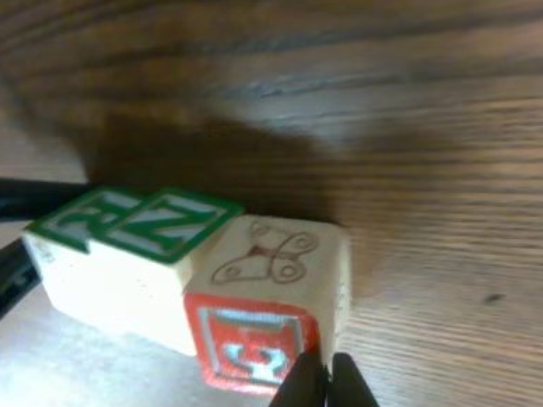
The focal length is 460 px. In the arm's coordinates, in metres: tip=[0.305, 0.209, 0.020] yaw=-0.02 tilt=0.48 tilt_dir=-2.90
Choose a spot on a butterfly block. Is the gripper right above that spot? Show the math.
Butterfly block: at (266, 293)
Going straight down, the gripper lands at: (375, 288)
Gap right in the image: about -0.014 m
Gap up in the image: about 0.015 m
Image right, in the arm's axes = (cos(yaw), sin(yaw)) = (cos(-0.02), sin(-0.02)) = (1.000, -0.020)
Image up, in the arm's axes = (-sin(yaw), cos(yaw)) = (0.020, 1.000)
Move = gap right * image right + gap up * image up = -0.014 * (1.000, -0.020) + 0.015 * (0.020, 1.000) = (-0.014, 0.015) m
Goal = tip + move = (0.305, 0.209) + (-0.014, 0.015) = (0.291, 0.224) m
Length of the move = sqrt((-0.014)^2 + 0.015^2) = 0.021 m
Lined up (within 0.02 m)? 0.021 >= 0.02, so no
